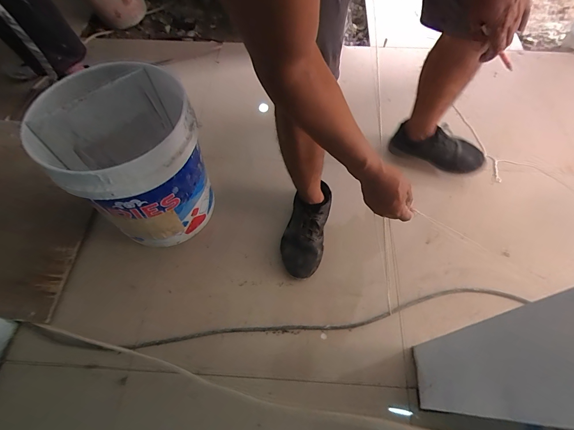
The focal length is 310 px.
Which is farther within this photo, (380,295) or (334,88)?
(380,295)

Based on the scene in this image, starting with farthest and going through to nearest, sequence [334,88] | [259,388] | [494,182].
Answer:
[494,182]
[259,388]
[334,88]

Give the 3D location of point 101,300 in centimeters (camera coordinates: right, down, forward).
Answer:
(-43.0, 20.1, 72.2)

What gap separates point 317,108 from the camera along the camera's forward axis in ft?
1.331

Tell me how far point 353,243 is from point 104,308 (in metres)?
1.007

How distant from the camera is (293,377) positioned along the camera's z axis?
0.649 meters

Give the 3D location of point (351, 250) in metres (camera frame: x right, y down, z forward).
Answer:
(0.294, 0.165, 1.404)

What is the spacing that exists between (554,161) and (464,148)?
0.337m

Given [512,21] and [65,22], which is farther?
[65,22]

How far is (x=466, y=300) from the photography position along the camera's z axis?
733 mm

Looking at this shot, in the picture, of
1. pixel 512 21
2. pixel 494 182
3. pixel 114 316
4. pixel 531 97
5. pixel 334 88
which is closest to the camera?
pixel 334 88

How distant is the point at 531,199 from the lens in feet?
2.844

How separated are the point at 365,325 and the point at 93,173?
2.046ft

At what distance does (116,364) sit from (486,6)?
3.049 feet

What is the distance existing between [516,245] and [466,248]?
13.3 centimetres

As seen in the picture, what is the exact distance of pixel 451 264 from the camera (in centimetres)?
77.9

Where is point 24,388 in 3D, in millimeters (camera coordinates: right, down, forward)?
(-530, 351, 627)

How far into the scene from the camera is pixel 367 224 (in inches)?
55.95

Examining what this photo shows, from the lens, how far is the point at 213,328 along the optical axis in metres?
0.698

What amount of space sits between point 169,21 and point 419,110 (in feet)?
4.101

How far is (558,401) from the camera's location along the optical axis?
30.2 centimetres

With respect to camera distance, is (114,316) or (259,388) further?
(114,316)

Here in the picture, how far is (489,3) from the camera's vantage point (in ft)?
1.516
